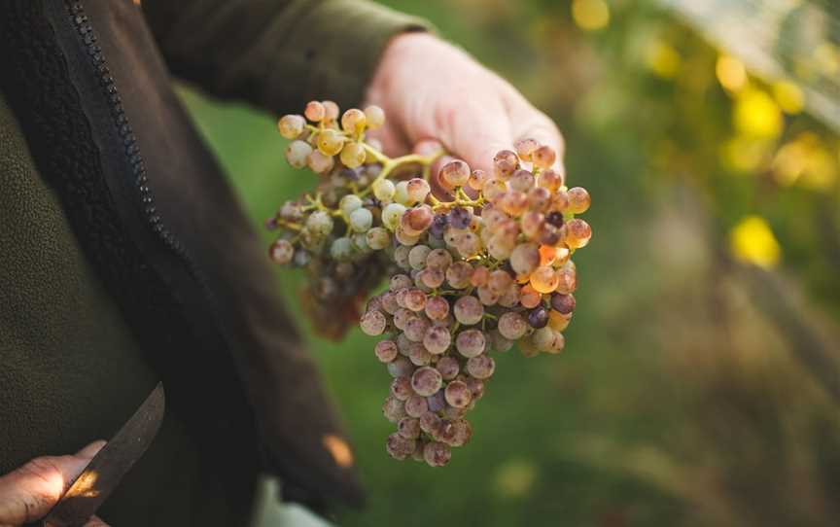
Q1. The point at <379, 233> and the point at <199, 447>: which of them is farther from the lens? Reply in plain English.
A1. Seen from the camera, of the point at <379, 233> and the point at <199, 447> the further one is the point at <199, 447>.

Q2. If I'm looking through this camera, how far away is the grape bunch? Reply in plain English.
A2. From the lens, the grape bunch is about 57cm away.

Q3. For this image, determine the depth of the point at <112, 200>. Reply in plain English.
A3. The range from the camera to the point at <112, 200> is 62cm.

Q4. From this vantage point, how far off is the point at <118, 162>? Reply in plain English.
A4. The point at <118, 162> appears at a camera distance of 61cm.

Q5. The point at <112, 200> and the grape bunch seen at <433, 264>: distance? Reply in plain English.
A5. The distance of the point at <112, 200> from the grape bunch seen at <433, 264> is about 17cm.

